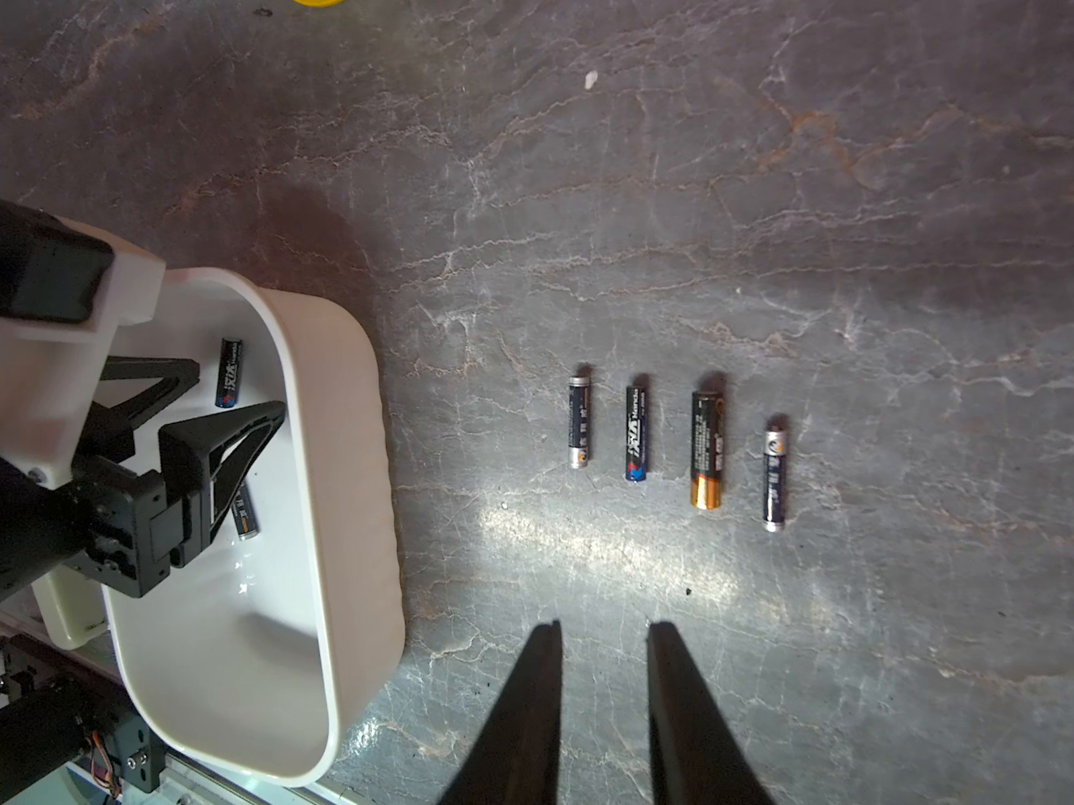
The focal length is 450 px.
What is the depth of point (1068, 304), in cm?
16.6
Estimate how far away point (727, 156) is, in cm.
19.4
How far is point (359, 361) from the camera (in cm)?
23.9
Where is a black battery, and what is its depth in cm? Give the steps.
Position in the image: (634, 398)
Opposite edges: (636, 481), (637, 386)
Span in pixels = √((637 - 636)² + (481 - 386)²) = 95 px
Real span ≈ 4.2 cm
Distance from the camera = focal length · real span / span in pixels = 450 · 4.2 / 95 = 19.9 cm
